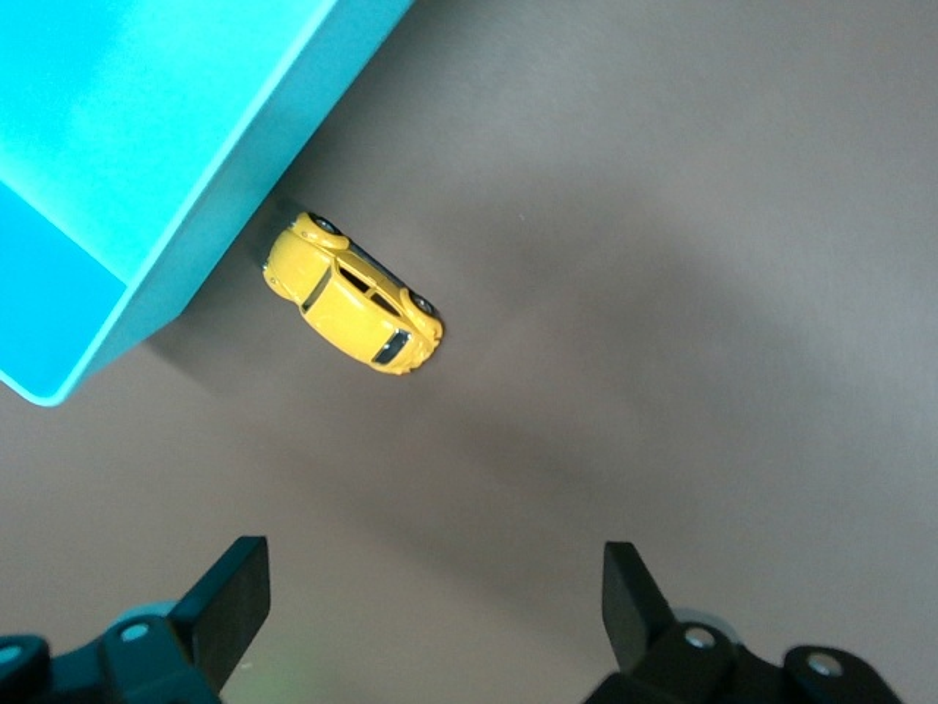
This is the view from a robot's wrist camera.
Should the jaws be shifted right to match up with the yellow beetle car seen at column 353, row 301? no
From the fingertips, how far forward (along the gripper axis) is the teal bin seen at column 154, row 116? About 163 millimetres, forward only.
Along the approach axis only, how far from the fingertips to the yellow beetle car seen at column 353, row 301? About 143 millimetres.
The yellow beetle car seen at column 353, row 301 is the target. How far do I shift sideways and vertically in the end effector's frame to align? You'd move 53 millimetres to the left and 80 millimetres up.
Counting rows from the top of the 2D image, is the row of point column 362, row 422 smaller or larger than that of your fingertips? The row number is smaller for point column 362, row 422.
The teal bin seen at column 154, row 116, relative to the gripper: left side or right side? Going by the photo, left.
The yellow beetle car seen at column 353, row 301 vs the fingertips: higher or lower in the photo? In the photo, the yellow beetle car seen at column 353, row 301 appears higher than the fingertips.
